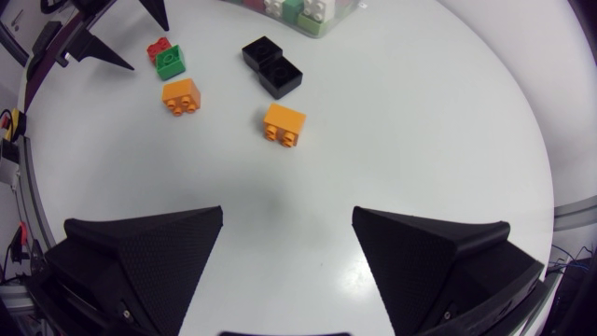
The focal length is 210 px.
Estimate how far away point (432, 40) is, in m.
0.262
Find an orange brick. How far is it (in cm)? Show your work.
Location: (283, 120)
Edges: (264, 119), (299, 132)
Size in pixels = √((299 - 264)² + (132 - 119)²) = 37 px
Actual size ≈ 3.1 cm
Depth = focal length × actual size / size in pixels = 210 × 3.1 / 37 = 17.6 cm
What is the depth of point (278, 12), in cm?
22.9
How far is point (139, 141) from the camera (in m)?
0.193
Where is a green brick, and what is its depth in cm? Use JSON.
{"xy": [169, 59], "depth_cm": 20.5}
